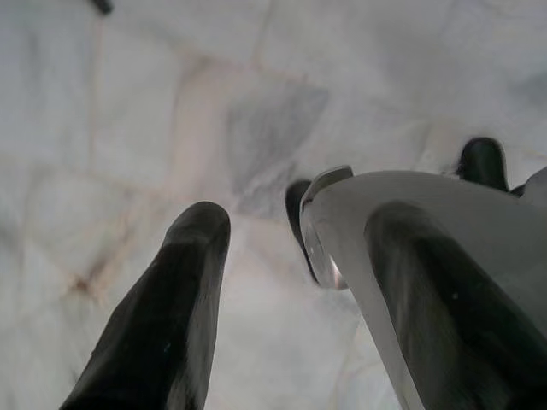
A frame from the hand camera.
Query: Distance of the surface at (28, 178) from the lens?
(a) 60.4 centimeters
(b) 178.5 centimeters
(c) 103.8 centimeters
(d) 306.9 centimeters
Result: a
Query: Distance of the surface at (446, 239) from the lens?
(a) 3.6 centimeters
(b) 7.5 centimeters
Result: b
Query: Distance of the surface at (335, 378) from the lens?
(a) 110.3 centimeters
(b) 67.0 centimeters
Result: b
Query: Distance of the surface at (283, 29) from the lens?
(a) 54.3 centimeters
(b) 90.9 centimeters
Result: a
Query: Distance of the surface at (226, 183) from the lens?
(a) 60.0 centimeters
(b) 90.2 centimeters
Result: a
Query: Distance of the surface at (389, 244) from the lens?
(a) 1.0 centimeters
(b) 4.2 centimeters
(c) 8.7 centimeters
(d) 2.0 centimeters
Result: c
